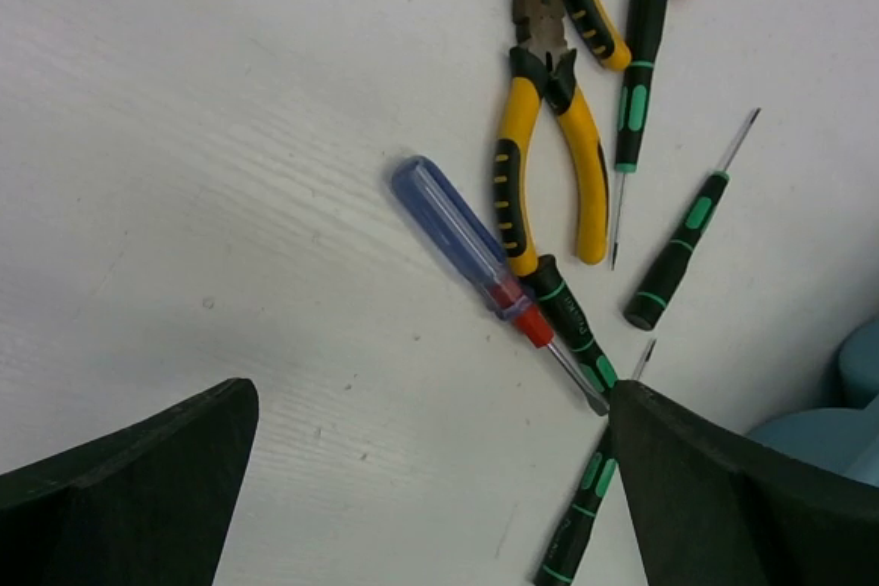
Hey, can you tell me whether the gripper is to the left of the blue-handled screwdriver at (x=466, y=252)?
Yes

From the camera's view, is my hand to the left of the black-green screwdriver at (x=572, y=315)?
Yes

